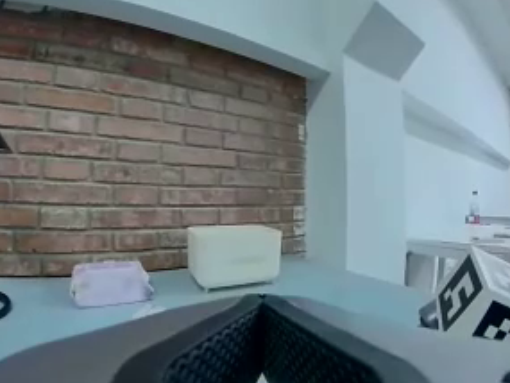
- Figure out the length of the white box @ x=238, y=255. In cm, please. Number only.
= 20.9
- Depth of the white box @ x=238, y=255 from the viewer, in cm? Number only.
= 57.1
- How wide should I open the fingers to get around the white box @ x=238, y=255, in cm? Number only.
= 13.2
